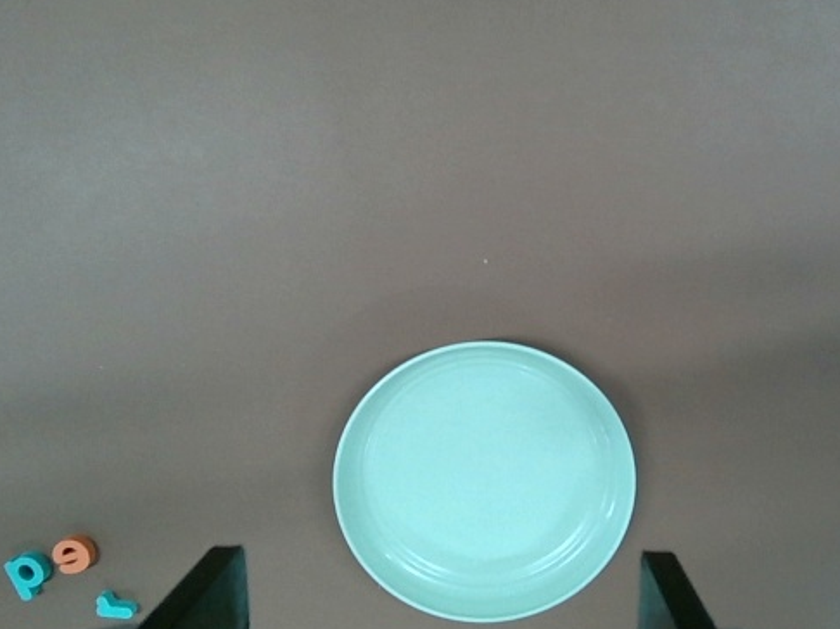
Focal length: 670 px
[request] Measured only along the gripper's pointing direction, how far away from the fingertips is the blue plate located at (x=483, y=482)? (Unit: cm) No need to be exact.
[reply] 29 centimetres.
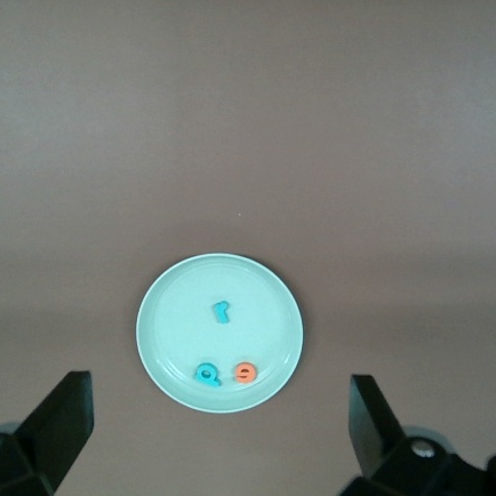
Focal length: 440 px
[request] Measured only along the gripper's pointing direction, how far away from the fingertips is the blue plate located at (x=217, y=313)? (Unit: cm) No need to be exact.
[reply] 37 centimetres.
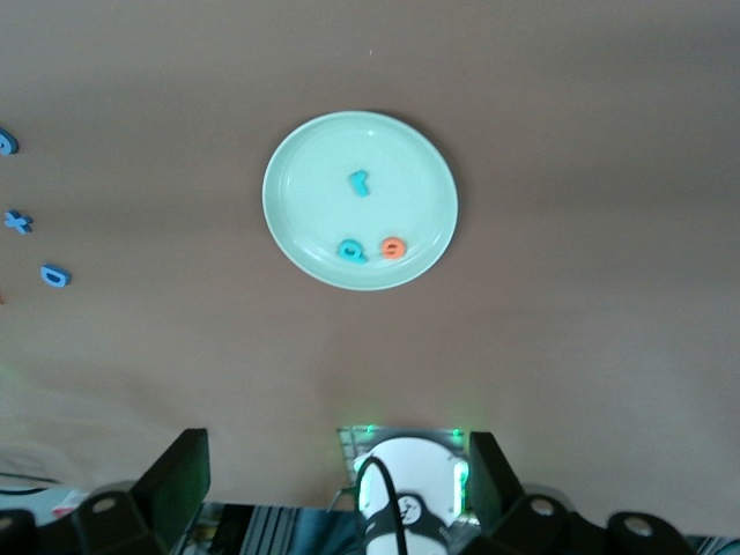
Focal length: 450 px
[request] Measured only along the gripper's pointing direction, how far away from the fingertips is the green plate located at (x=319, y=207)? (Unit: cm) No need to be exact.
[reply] 33 centimetres.
